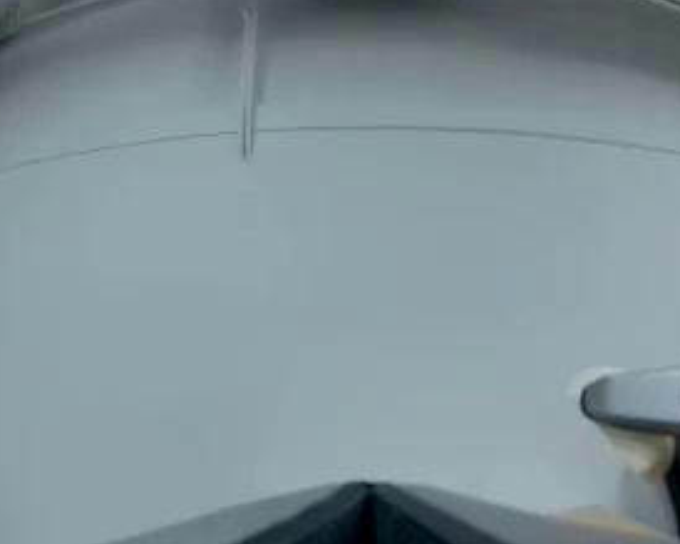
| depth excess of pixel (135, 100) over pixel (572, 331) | 13.3 inches |
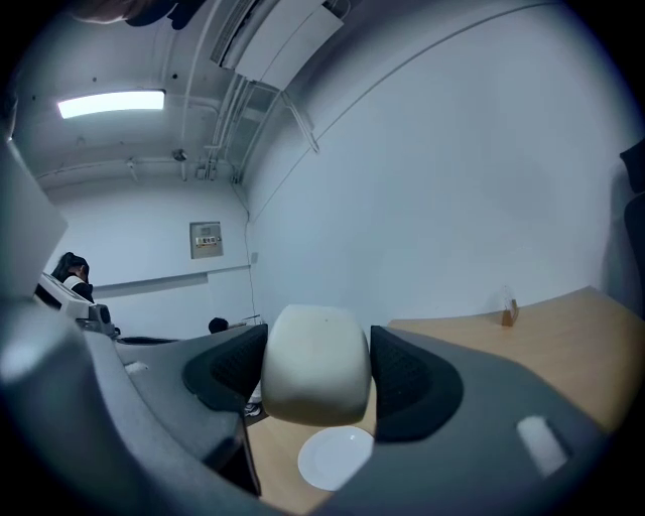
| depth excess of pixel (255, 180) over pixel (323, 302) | 30.3 inches |
